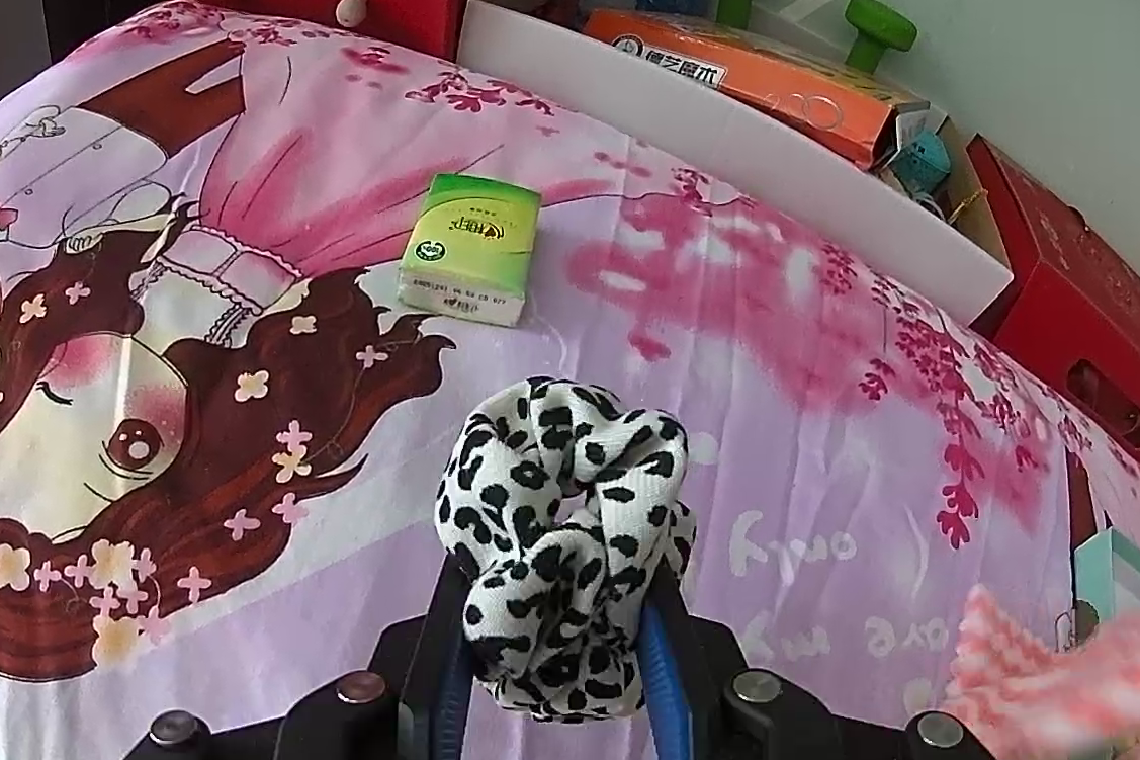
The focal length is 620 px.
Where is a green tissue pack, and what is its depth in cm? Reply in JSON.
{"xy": [472, 249], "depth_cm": 22.7}
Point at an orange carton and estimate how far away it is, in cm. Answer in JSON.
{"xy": [756, 72], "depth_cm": 34.4}
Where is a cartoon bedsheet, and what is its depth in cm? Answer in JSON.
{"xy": [250, 345], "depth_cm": 20.3}
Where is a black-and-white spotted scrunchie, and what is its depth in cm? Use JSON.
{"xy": [568, 517], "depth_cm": 10.4}
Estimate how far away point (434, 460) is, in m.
0.197
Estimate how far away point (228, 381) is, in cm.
19.3
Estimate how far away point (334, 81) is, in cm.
30.4
